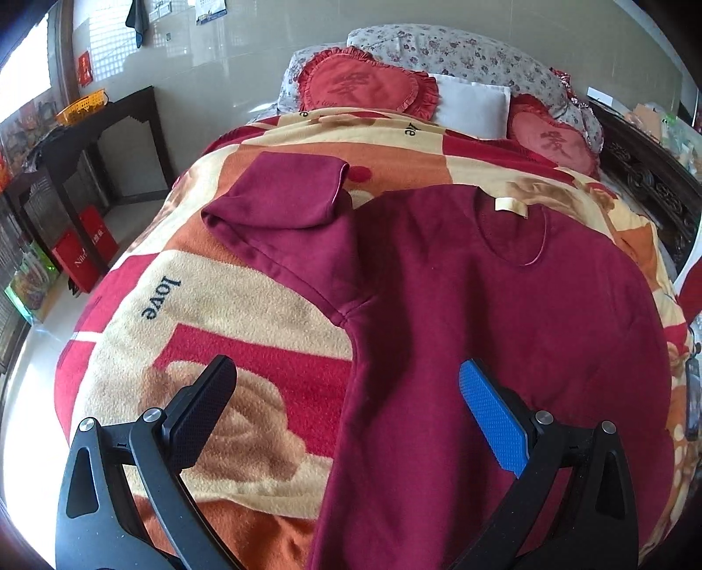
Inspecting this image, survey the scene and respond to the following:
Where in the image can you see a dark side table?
(86, 141)

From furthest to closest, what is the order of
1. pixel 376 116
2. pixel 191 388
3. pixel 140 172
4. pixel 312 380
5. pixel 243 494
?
1. pixel 140 172
2. pixel 376 116
3. pixel 312 380
4. pixel 243 494
5. pixel 191 388

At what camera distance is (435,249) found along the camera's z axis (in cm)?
26.3

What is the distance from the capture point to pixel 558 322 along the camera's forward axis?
0.210 metres

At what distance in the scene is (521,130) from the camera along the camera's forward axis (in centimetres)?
67.1

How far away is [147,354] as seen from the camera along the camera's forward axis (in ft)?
0.619

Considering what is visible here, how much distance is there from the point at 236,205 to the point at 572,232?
42.6 centimetres

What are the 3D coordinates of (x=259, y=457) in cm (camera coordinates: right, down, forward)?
(-6.3, 12.4, 16.0)

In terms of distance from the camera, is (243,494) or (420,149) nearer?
(243,494)

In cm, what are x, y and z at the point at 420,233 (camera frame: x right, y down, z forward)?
(7.8, -5.7, 27.7)

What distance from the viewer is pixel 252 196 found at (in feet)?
0.957

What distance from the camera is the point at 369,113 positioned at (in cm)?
45.7

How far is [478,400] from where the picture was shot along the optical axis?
0.089 meters

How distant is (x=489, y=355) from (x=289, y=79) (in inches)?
41.05

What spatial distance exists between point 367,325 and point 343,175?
15.4cm

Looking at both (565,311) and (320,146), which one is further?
(320,146)

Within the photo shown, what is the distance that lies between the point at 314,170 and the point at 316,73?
28.50 inches

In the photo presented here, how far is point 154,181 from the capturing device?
1.454 meters

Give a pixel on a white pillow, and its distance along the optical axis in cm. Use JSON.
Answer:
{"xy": [474, 103], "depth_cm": 63.0}
